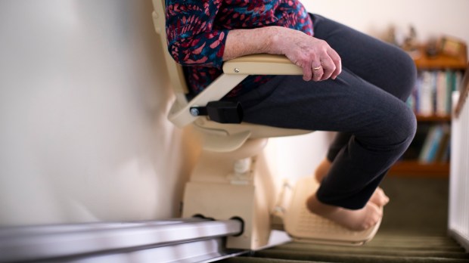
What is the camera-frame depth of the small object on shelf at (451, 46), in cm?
360.0
